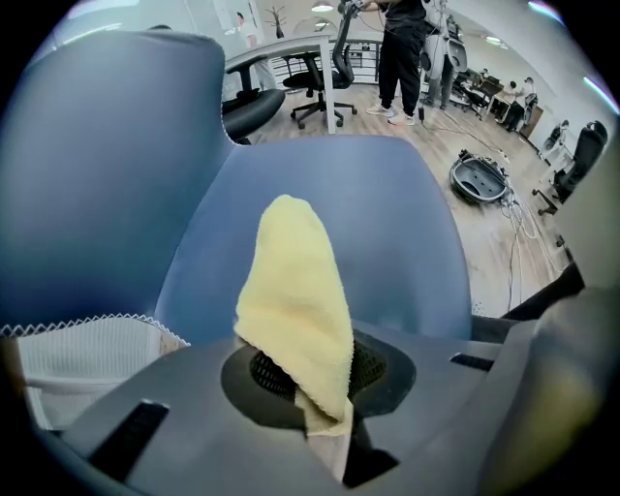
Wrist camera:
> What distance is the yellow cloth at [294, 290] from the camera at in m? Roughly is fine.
Approximately 0.08 m
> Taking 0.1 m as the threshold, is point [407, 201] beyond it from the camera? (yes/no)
Yes
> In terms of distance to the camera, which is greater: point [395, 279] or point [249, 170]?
Point [249, 170]
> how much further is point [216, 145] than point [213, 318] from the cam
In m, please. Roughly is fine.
Approximately 0.09 m
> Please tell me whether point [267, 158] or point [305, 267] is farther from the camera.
Point [267, 158]
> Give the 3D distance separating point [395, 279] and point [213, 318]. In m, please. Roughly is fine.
Approximately 0.18 m
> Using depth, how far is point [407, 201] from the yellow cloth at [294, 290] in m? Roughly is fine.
Approximately 0.17 m
